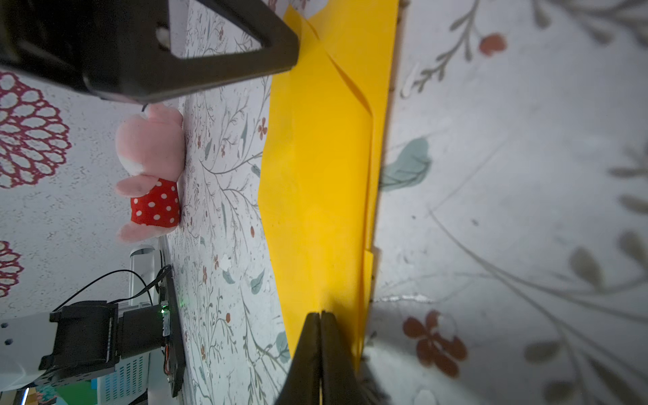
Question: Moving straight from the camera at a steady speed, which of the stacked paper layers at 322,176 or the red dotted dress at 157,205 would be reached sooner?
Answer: the stacked paper layers

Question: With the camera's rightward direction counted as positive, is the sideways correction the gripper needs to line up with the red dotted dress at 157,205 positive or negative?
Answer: negative

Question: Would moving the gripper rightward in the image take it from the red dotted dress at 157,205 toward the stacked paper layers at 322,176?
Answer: yes

